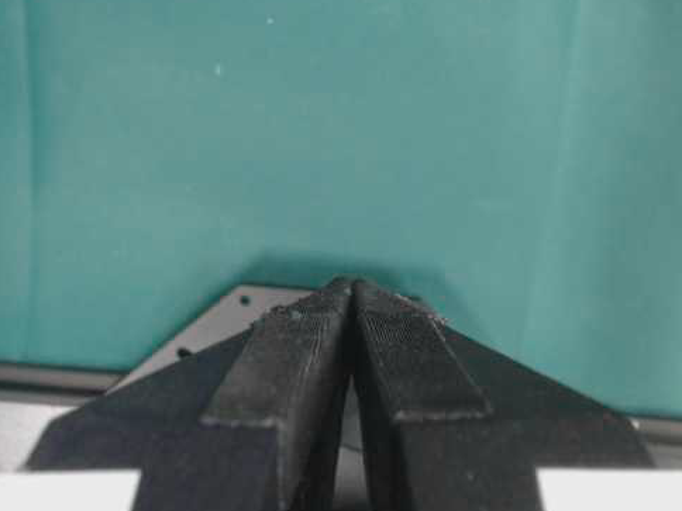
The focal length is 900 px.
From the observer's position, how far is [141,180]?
16.52 inches

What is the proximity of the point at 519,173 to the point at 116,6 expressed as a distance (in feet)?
0.653

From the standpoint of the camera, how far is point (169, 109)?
411 millimetres

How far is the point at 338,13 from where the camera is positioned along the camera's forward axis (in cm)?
40.2

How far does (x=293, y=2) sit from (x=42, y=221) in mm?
156

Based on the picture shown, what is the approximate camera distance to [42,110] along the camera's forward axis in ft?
1.345

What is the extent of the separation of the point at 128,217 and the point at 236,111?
7.2cm

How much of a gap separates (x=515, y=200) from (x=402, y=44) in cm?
9.1

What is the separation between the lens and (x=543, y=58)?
1.344 ft

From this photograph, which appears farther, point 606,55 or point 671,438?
point 671,438

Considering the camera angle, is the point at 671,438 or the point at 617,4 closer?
the point at 617,4

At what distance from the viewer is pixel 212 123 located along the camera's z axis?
1.356 ft

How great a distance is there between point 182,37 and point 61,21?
5.4cm

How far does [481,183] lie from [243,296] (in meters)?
0.124

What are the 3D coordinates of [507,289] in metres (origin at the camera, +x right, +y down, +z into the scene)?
(0.081, 0.017, 0.438)

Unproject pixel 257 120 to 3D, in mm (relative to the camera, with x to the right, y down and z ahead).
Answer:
(-39, -62, 414)

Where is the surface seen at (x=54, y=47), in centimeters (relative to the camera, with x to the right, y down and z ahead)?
(-12.9, -9.4, 40.3)

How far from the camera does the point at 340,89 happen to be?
1.348 ft

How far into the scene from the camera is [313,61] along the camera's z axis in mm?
407

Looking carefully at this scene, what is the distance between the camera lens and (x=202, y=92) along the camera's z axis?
410 mm
